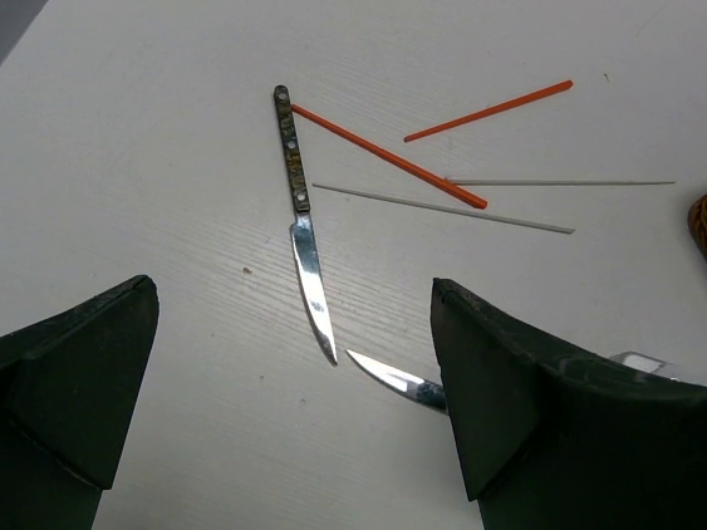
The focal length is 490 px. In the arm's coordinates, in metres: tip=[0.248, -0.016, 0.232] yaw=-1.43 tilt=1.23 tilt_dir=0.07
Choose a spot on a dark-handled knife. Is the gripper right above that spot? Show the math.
Dark-handled knife: at (300, 204)
Where the gripper would land: (246, 358)
Error right in the image: about 0.037 m
Error up in the image: about 0.120 m
Image right, in the arm's axes = (cos(yaw), sin(yaw)) = (cos(-1.43), sin(-1.43)) = (0.140, -0.990)
Image up, in the arm's axes = (-sin(yaw), cos(yaw)) = (0.990, 0.140)
Move = error right * image right + error up * image up = 0.037 * (0.140, -0.990) + 0.120 * (0.990, 0.140) = (0.124, -0.020) m
Target = tip + move = (0.248, -0.016) + (0.124, -0.020) = (0.372, -0.036) m
Distance to move = sqrt(0.124^2 + (-0.020)^2) = 0.126 m
Lined up (within 0.02 m)? 0.126 >= 0.02, so no
